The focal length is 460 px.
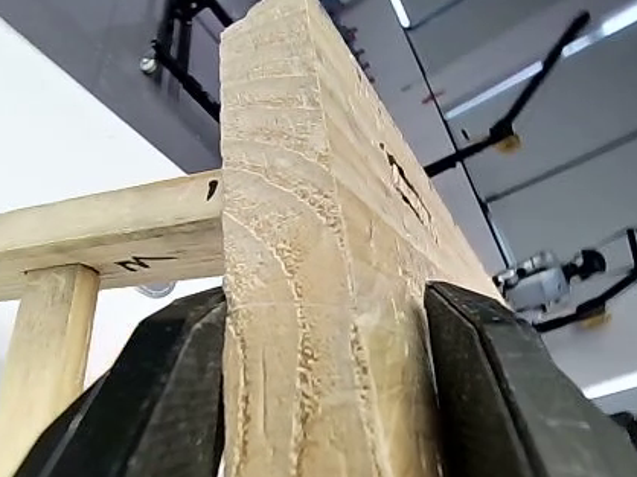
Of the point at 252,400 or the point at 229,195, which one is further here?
the point at 229,195

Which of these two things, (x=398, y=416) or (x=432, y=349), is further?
(x=432, y=349)

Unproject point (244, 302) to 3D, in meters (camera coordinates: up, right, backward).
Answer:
(-0.011, -0.013, -0.081)

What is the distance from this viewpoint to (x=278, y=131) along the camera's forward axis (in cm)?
10.2

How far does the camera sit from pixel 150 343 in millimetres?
72

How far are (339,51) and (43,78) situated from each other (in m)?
0.305

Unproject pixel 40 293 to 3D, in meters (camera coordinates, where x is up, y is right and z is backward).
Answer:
(-0.020, -0.098, -0.170)

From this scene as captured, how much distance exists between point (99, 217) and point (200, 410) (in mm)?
110

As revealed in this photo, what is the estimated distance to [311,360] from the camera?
0.231 feet

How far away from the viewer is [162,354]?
6.8 cm

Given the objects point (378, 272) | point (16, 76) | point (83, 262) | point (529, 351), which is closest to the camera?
point (529, 351)

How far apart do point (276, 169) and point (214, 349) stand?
38mm

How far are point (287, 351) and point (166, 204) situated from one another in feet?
0.313

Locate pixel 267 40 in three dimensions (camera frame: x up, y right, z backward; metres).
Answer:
(0.051, -0.013, -0.122)

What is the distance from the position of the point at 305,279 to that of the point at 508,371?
35 millimetres

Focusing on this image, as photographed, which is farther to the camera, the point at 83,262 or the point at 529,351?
the point at 83,262

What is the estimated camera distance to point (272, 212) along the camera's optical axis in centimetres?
9.0

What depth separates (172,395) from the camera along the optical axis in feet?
0.212

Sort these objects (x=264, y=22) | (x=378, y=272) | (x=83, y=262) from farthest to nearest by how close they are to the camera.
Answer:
(x=83, y=262), (x=264, y=22), (x=378, y=272)

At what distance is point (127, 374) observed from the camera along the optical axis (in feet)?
0.216

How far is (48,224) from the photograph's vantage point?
168mm

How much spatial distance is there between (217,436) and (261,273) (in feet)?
0.093

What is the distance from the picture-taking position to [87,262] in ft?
0.572
